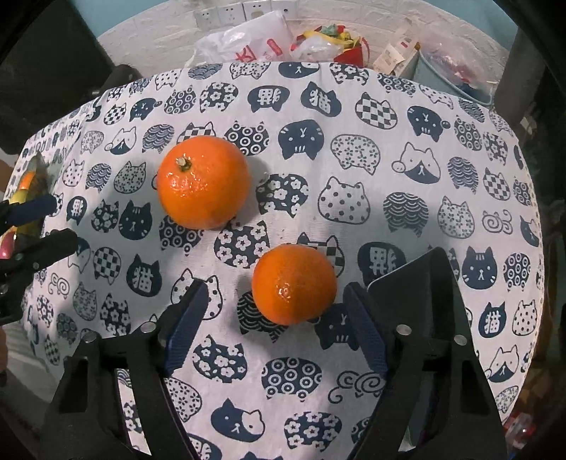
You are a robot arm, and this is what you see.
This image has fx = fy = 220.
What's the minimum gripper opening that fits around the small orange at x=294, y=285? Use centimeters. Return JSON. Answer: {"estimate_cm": 4.6}
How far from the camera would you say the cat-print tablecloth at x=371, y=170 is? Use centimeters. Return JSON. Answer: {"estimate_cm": 15.8}
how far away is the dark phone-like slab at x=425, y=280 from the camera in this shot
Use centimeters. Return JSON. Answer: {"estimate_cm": 12.5}
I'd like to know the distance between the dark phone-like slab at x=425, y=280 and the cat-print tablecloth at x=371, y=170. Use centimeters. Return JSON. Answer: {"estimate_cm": 9.4}
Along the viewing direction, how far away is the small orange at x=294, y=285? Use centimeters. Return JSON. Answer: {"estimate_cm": 10.6}
